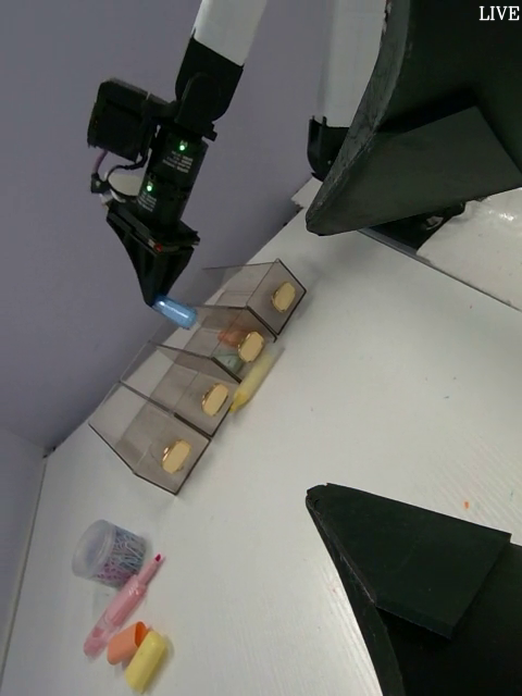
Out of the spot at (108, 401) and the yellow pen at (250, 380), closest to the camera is the yellow pen at (250, 380).
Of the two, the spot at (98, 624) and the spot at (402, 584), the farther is the spot at (98, 624).
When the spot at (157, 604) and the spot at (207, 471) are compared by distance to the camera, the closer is the spot at (157, 604).
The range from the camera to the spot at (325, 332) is 50 centimeters.
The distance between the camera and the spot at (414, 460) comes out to 33 centimeters.
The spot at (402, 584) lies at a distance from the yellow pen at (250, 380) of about 44 centimeters.
